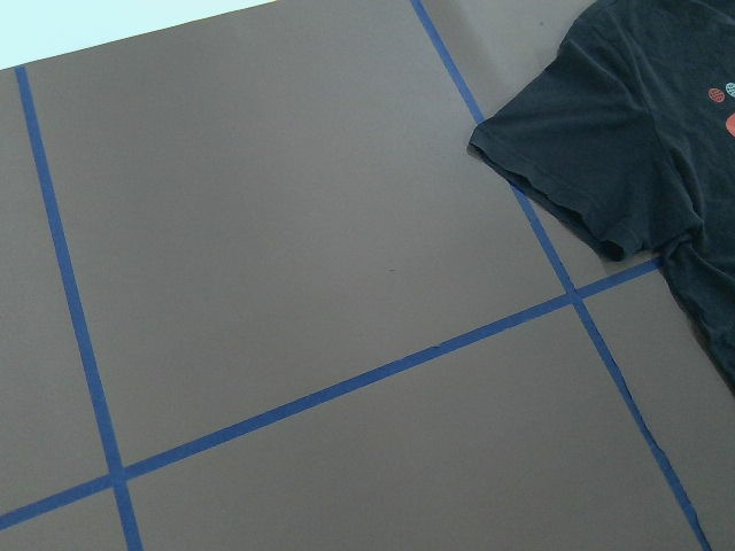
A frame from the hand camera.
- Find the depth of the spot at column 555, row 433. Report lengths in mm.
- 439 mm
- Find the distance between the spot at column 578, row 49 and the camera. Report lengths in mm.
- 551 mm
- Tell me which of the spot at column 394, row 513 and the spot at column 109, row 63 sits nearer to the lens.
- the spot at column 394, row 513
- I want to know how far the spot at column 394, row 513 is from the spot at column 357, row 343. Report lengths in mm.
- 135 mm
